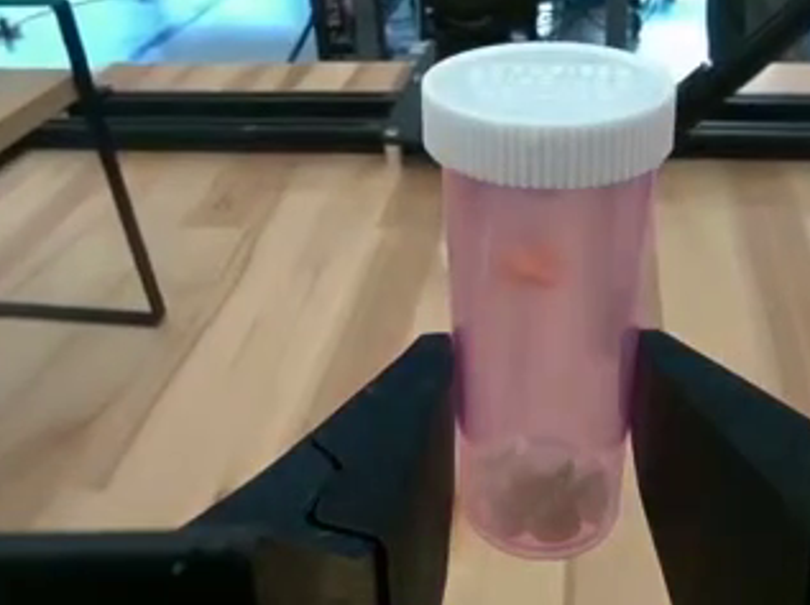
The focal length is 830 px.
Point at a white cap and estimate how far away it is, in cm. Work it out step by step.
Pixel: (548, 118)
Opposite edges: (422, 116), (673, 116)
Size in the image = 673 - 422 = 251 px
Actual size ~ 2.6 cm
Depth = focal length * actual size / size in the image = 830 * 2.6 / 251 = 8.6 cm
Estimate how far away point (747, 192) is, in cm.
55.0
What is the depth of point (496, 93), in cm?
8.7
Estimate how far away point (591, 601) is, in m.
0.302
